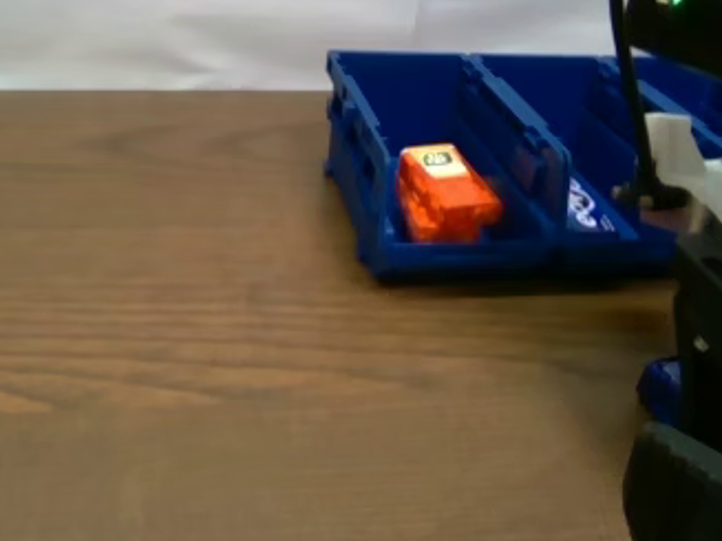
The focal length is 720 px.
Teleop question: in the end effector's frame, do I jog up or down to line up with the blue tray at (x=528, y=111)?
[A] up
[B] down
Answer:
B
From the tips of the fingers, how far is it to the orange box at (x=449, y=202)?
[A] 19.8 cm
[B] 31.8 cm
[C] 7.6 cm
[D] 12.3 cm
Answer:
B
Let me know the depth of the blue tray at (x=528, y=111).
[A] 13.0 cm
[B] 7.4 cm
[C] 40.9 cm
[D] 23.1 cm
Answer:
C
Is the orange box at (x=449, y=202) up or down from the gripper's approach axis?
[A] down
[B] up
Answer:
A
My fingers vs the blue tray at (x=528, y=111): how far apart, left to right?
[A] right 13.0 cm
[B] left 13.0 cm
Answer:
A
